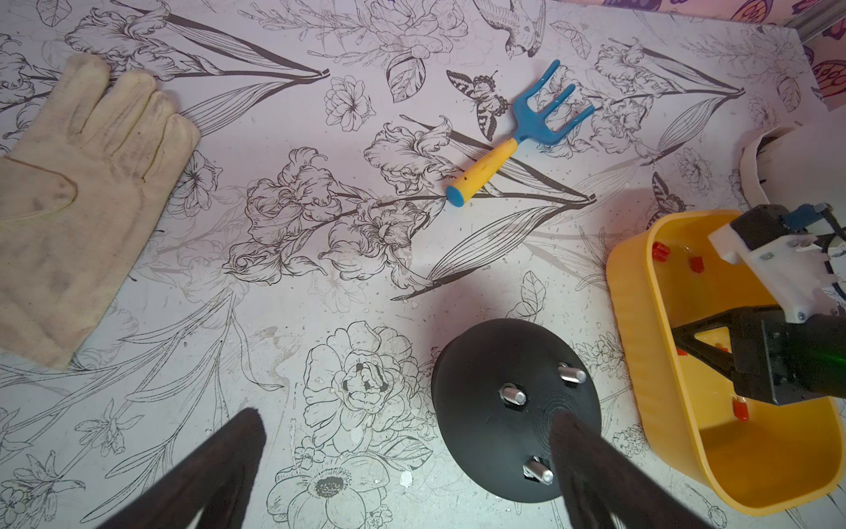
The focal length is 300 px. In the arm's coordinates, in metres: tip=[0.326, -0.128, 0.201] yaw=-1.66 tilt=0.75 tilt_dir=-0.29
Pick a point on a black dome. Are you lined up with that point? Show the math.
Black dome: at (476, 426)
Spot straight below the gripper: (372, 373)
Gap right in the image ~ 0.059 m
Gap up in the image ~ -0.023 m
Image right, in the arm's axes = (cos(yaw), sin(yaw)) = (cos(-1.66), sin(-1.66)) = (-0.089, -0.996)
Image up, in the arm's axes = (-sin(yaw), cos(yaw)) = (0.996, -0.089)
Move = gap right * image right + gap up * image up = 0.059 * (-0.089, -0.996) + (-0.023) * (0.996, -0.089) = (-0.028, -0.057) m
New position = tip + move = (0.326, -0.128) + (-0.028, -0.057) = (0.298, -0.185) m
Length of the move = sqrt((-0.028)**2 + (-0.057)**2) = 0.064 m
Lined up (within 0.02 m)? 0.064 >= 0.02, so no
